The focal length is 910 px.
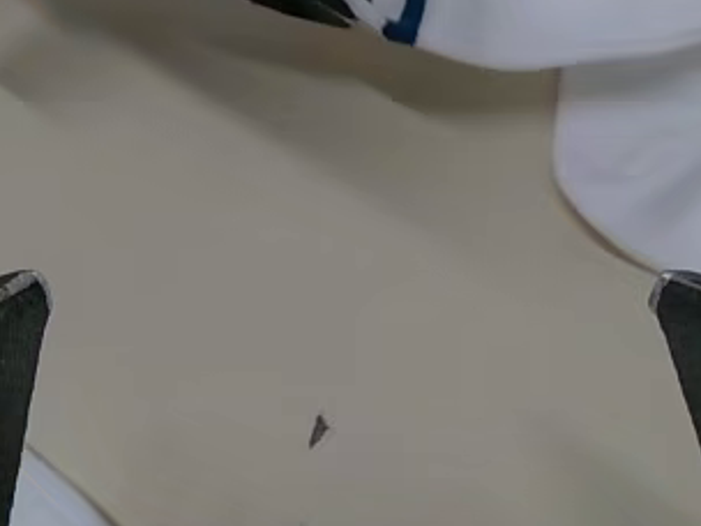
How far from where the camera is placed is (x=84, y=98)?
0.741 feet

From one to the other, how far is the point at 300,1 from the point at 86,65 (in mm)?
62

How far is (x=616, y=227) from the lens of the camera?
0.208 metres

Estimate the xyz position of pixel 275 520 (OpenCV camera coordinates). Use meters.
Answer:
(-0.014, 0.047, 0.169)

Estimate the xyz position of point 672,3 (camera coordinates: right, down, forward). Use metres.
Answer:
(0.084, -0.068, 0.238)

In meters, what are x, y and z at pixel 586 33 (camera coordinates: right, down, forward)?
(0.060, -0.059, 0.233)

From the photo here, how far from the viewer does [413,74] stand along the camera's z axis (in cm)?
23.3

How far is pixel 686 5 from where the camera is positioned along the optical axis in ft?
0.778

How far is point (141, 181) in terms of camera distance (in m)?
0.212

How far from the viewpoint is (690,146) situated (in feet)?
0.718

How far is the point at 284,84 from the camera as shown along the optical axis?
230 millimetres

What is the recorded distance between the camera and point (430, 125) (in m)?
0.225

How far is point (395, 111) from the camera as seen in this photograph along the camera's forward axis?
0.226m
